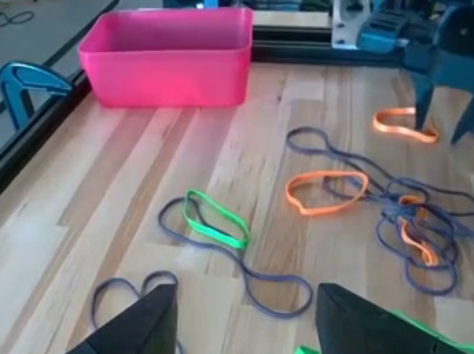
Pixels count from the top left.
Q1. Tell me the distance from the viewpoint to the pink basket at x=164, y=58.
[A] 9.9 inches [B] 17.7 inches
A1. B

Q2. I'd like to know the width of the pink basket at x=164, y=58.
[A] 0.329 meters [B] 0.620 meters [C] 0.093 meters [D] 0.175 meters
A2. D

